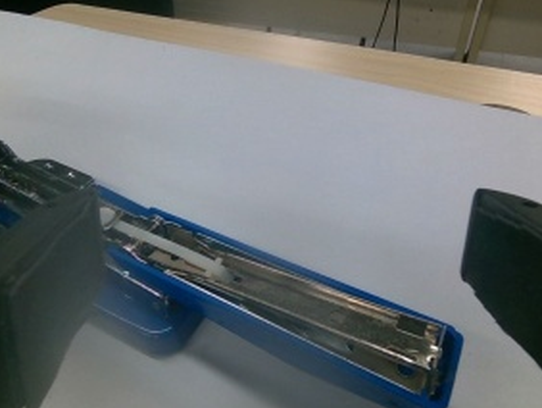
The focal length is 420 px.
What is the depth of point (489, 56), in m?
1.219
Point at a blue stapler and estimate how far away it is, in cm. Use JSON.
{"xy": [187, 276], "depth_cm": 13.7}
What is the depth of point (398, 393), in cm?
10.3
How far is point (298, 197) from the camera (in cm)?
20.6
